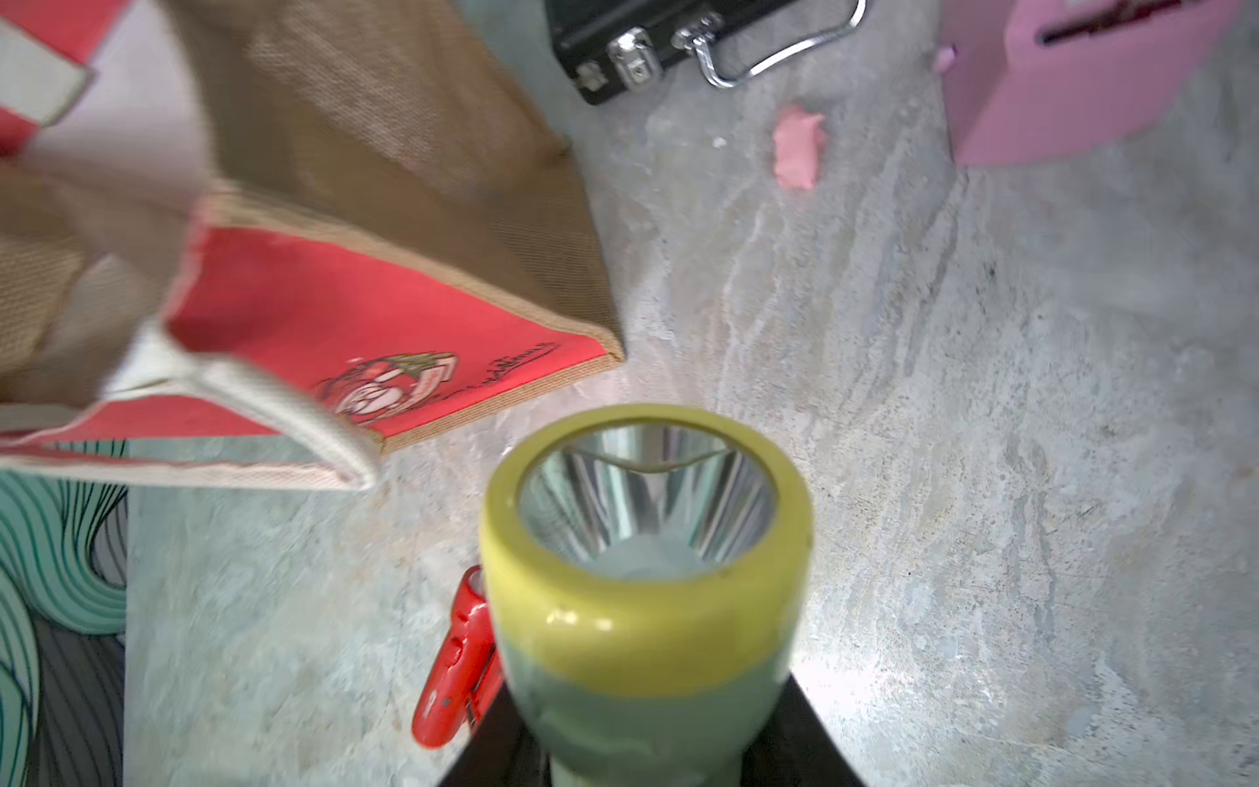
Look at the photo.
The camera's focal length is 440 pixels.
how far between the small pink scrap located at (799, 152) and the tote bag located at (326, 299)
Measure in inches. No need to be exact. Tell me briefly.
Somewhere around 11 inches.
Before I pick it up, is the small pink scrap located at (799, 152) wider than 2 inches? (yes/no)
no
Depth to the tote bag located at (326, 299), please. Measure in inches. No need to be exact. Tell me briefly.
Depth: 7 inches.
